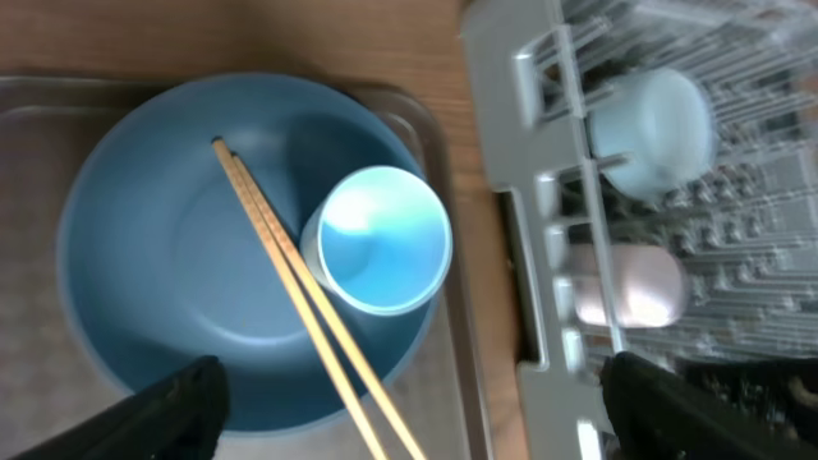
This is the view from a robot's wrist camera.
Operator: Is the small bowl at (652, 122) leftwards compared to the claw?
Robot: No.
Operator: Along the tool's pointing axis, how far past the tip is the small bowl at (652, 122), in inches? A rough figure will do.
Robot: Looks like 10 in.
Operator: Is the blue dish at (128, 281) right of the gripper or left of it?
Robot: Left for the blue dish at (128, 281).
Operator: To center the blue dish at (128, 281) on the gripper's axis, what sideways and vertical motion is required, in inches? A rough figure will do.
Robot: Move 6 in to the left and 2 in down.
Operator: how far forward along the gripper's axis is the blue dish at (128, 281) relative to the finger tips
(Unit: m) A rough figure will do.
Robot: The blue dish at (128, 281): 0.12 m.
